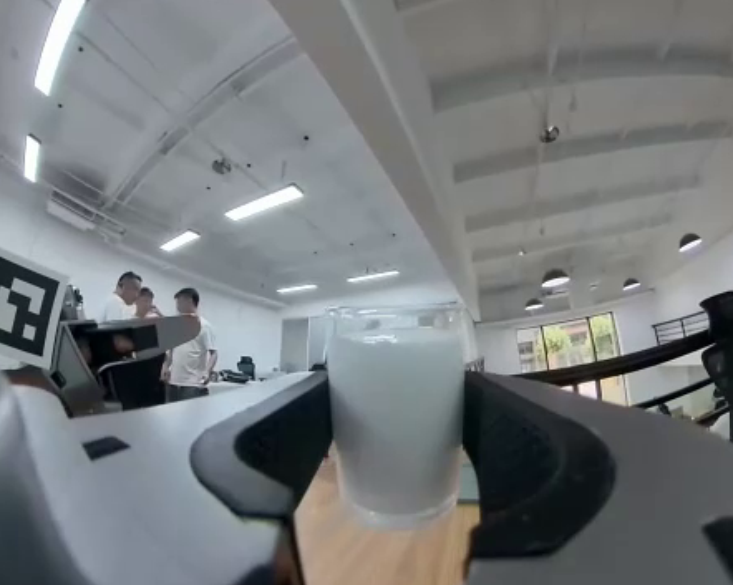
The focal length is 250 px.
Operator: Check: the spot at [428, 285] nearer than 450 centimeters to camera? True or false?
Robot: false
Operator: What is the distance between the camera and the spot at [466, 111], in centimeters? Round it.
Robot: That's 244 centimeters.
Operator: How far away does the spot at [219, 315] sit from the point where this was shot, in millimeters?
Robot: Its depth is about 6493 millimeters.
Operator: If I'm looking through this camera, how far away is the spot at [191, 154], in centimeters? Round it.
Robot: It's 297 centimeters away.
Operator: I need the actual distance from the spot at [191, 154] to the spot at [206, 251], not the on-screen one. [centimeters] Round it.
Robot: Somewhere around 369 centimeters.
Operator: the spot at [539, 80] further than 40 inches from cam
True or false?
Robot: true
